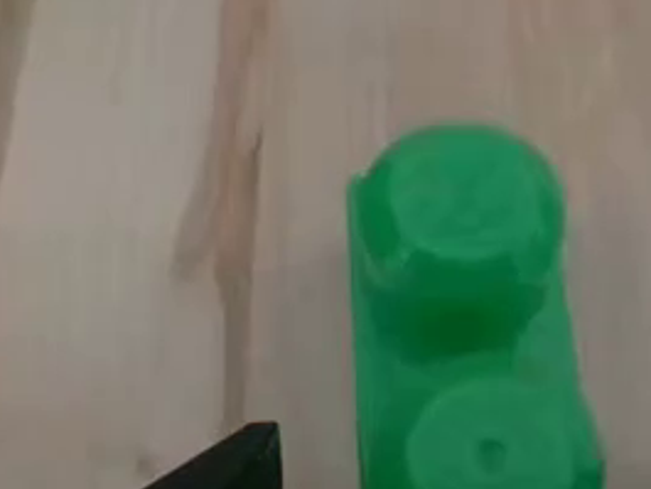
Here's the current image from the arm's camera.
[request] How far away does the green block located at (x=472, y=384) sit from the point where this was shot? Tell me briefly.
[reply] About 9 cm from the camera.
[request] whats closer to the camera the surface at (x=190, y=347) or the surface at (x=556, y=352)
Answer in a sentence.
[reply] The surface at (x=556, y=352) is the nearer one.
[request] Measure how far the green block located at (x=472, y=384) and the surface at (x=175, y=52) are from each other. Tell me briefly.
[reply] About 10 cm apart.
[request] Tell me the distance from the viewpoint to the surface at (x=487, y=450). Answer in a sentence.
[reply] It's about 8 cm away.
